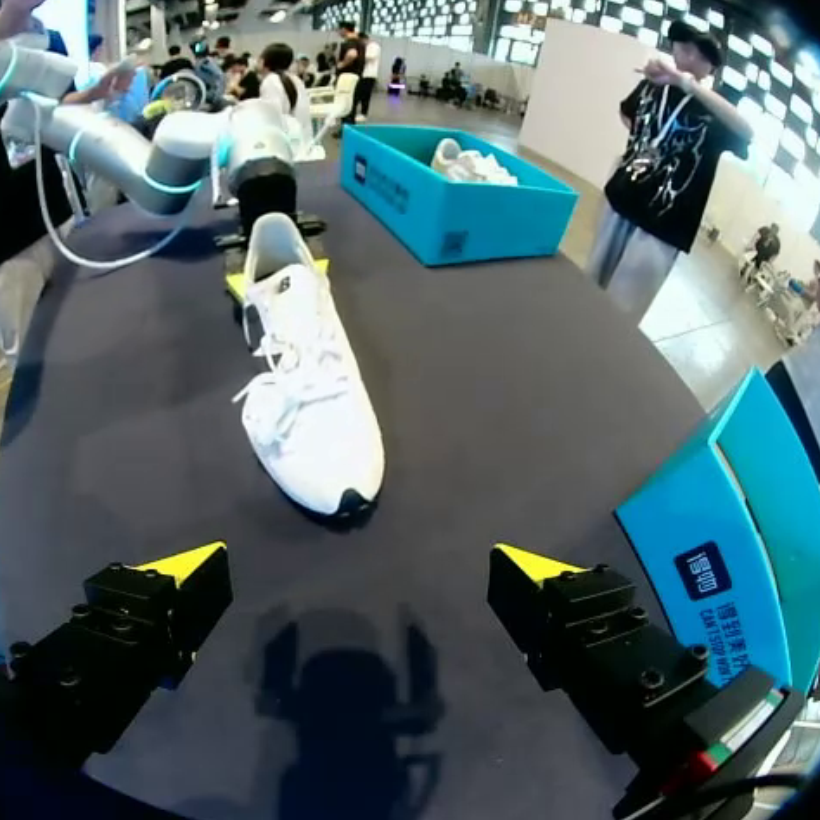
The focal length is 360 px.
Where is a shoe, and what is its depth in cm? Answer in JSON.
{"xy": [308, 417], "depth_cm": 25.6}
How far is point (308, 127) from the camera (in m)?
1.484
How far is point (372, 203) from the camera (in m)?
0.571
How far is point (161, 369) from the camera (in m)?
0.364
